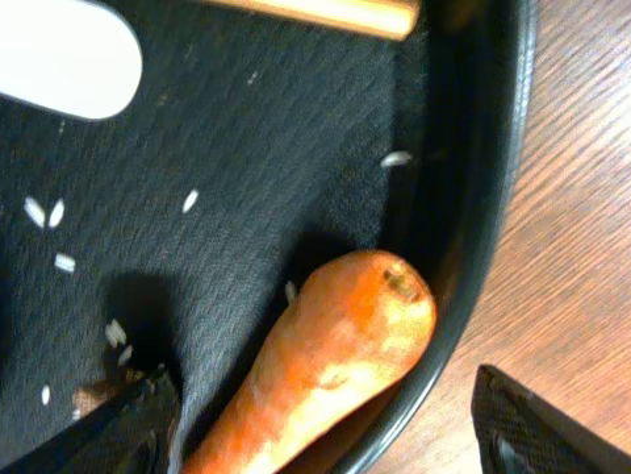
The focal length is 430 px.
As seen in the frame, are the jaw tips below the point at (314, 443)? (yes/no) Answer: No.
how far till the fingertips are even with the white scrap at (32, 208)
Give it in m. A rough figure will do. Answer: I'd say 0.04 m.
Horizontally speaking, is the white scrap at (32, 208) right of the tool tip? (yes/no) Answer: no
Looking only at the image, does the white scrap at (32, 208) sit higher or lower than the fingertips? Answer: In the image, the white scrap at (32, 208) appears higher than the fingertips.
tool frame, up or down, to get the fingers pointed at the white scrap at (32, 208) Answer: Move up.
